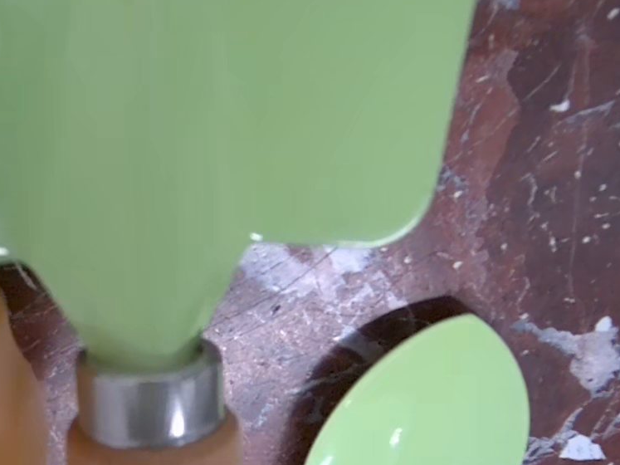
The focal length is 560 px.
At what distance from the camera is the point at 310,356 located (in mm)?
163

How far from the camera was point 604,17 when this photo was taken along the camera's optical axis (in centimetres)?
16.3

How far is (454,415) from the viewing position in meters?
0.182

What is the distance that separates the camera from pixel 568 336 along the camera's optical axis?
0.623ft

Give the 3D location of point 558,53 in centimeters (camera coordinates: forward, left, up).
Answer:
(16.2, -5.7, 3.9)

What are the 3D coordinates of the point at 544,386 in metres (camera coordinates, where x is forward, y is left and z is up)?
(0.193, -0.070, -0.047)

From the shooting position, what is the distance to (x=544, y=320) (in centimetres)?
18.5

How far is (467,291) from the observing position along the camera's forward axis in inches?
6.85

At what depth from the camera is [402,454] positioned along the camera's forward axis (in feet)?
0.594

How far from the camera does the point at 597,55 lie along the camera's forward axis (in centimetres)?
16.6

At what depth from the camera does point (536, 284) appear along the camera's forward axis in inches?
7.12

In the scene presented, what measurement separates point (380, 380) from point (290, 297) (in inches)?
1.47

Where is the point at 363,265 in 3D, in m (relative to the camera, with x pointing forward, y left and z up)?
(0.161, -0.013, -0.009)
